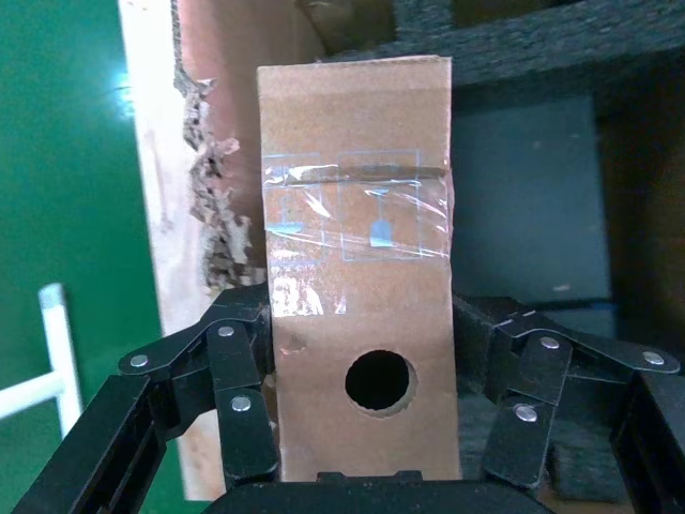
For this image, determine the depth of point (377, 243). Maybe 13.4 cm.
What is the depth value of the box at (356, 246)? 13.4 cm or so.
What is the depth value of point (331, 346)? Roughly 13.5 cm.
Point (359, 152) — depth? Roughly 13.2 cm from the viewpoint.
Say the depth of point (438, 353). That's 13.7 cm.
